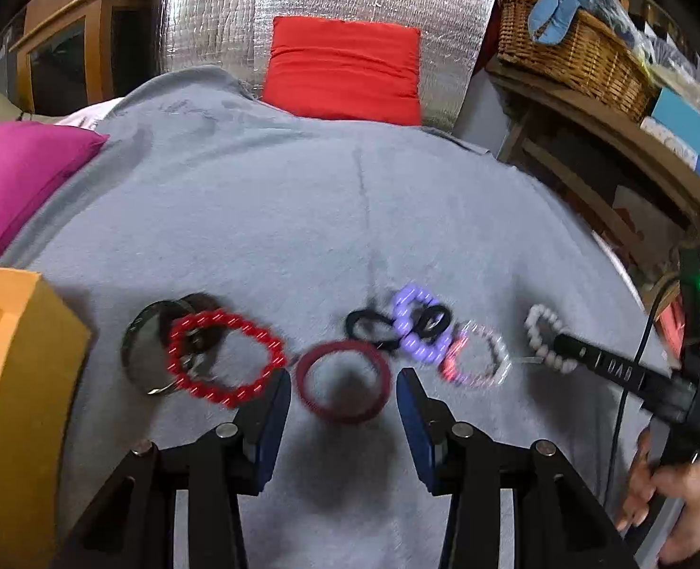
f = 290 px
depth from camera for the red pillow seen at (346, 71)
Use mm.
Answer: 569 millimetres
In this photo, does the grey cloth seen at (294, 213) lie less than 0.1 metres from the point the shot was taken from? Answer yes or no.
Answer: No
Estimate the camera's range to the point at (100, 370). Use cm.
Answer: 12.4 centimetres
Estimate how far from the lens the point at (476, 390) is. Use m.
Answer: 0.156 metres
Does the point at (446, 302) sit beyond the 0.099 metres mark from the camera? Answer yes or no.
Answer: Yes
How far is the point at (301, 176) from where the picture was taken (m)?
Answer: 0.297 metres
